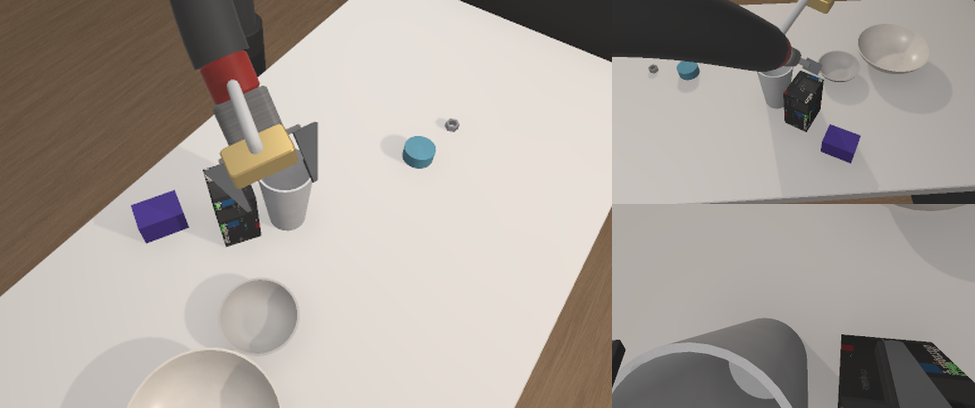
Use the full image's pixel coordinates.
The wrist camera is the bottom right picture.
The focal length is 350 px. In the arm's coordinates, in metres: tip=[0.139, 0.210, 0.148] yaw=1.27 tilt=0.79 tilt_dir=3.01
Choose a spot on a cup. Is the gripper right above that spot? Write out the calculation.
Cup: pixel (717, 377)
Spot straight below the gripper: (794, 301)
Gap right in the image ≈ -0.043 m
Gap up in the image ≈ -0.044 m
Image right, in the arm's axes = (cos(yaw), sin(yaw)) = (cos(1.27), sin(1.27)) = (0.296, 0.955)
Image up, in the arm's axes = (-sin(yaw), cos(yaw)) = (-0.955, 0.296)
Move = gap right · image right + gap up · image up = -0.043 · (0.296, 0.955) + (-0.044) · (-0.955, 0.296) = (0.029, -0.054) m
New position = tip + move = (0.139, 0.210) + (0.029, -0.054) = (0.168, 0.156) m
Length of the move = √(0.029² + (-0.054)²) = 0.061 m
Lined up (within 0.02 m)? 0.061 ≥ 0.02, so no
